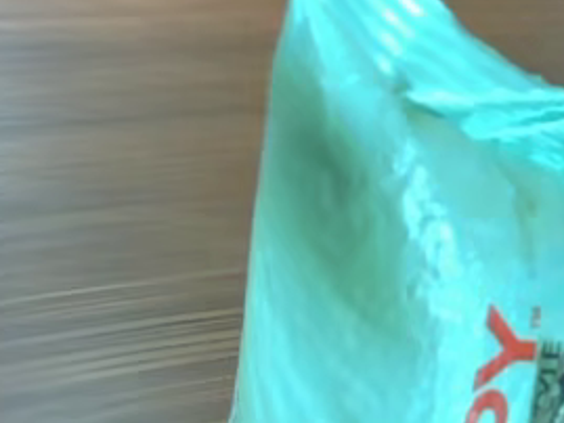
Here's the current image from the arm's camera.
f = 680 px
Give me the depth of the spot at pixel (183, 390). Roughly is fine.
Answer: 160 mm.
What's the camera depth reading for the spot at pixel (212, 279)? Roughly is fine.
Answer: 155 mm.
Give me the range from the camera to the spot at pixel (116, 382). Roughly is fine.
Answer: 159 mm.
